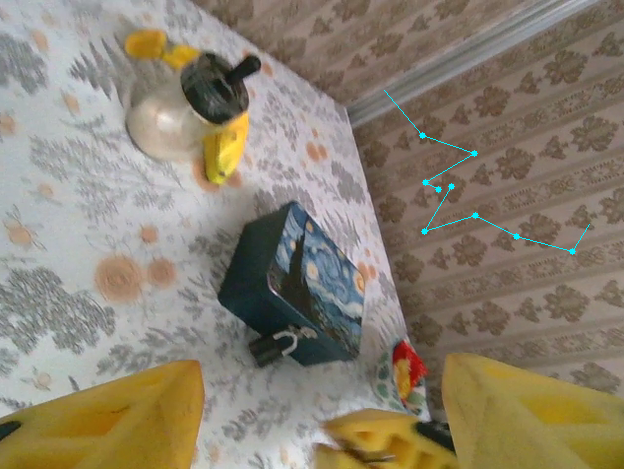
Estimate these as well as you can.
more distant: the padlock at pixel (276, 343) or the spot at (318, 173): the spot at (318, 173)
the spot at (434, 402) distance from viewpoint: 0.808 m
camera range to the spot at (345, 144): 0.841 m
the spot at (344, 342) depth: 0.447 m
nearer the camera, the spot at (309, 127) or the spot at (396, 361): the spot at (396, 361)
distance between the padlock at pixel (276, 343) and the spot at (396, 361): 0.276 m
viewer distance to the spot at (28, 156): 0.297 m
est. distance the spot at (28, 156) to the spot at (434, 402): 0.817 m
